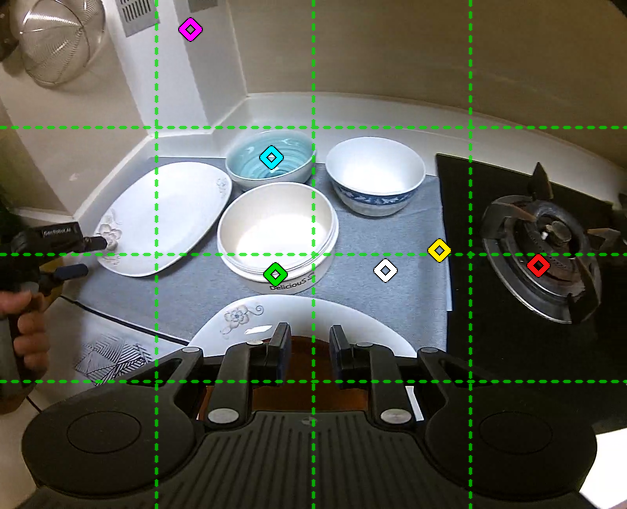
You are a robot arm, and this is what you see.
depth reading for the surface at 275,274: 26.2 centimetres
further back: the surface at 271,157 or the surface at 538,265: the surface at 271,157
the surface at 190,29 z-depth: 31.2 centimetres
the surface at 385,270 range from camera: 30.4 centimetres
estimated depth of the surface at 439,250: 29.1 centimetres
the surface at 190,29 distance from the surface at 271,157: 25.4 centimetres
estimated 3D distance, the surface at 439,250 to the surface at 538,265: 13.6 centimetres
